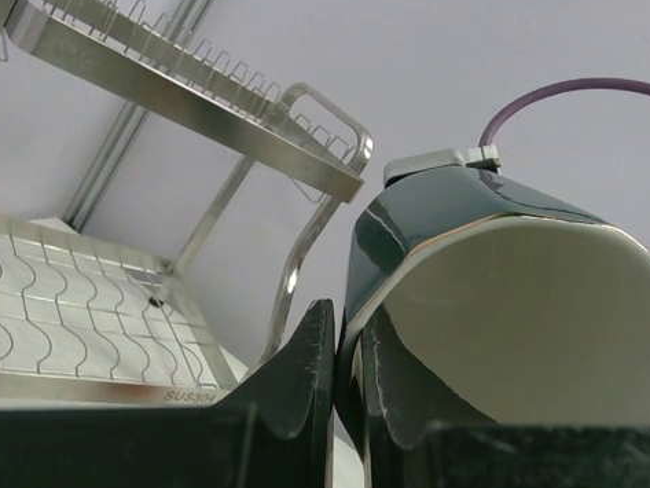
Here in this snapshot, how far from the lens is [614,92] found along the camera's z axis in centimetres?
72.7

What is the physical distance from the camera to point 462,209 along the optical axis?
13.0cm

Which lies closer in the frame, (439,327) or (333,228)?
(439,327)

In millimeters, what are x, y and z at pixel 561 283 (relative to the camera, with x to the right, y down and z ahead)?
(67, 11, 149)

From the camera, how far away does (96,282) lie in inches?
28.63

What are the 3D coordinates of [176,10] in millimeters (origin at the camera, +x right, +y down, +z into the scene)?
(-235, -370, 855)

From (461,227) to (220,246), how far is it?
825 mm

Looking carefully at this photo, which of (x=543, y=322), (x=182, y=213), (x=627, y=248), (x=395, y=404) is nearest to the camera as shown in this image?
(x=395, y=404)

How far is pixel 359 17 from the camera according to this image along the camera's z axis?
0.81 meters

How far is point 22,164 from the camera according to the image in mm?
789

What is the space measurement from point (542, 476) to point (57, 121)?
0.89 metres

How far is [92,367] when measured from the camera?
58.6 cm

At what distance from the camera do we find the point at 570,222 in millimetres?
116

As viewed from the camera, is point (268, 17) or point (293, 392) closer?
point (293, 392)

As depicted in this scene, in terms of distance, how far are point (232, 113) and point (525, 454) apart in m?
0.46

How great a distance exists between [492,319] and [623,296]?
4.5 centimetres

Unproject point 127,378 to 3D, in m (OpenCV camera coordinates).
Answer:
(-0.220, 0.150, 0.604)

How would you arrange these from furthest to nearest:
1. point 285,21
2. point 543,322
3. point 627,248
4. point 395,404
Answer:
1. point 285,21
2. point 543,322
3. point 627,248
4. point 395,404

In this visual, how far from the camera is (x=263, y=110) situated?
0.75m

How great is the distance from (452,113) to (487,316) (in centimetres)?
67.0

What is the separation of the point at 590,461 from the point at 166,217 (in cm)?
95.1

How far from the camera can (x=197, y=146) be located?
2.964 ft

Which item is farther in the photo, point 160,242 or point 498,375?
point 160,242
